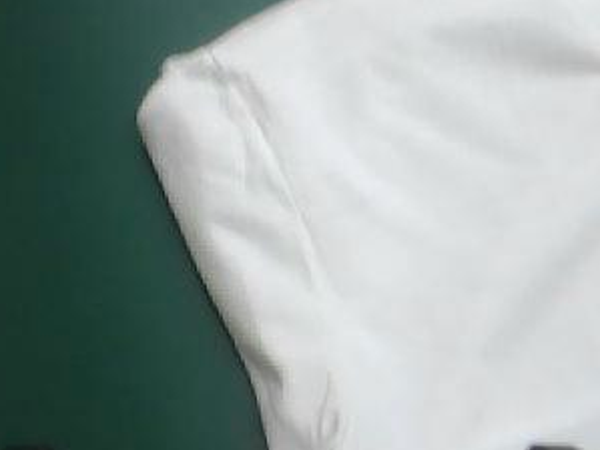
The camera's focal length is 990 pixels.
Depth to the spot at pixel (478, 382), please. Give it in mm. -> That's 389 mm.
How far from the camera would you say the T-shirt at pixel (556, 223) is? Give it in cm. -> 41.9 cm from the camera.
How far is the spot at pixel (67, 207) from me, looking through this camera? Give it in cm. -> It's 43.1 cm away.
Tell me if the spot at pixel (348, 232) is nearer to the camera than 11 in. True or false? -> False
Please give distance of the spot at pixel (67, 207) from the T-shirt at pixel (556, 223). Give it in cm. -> 21.0 cm
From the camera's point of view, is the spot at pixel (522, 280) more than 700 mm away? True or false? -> False
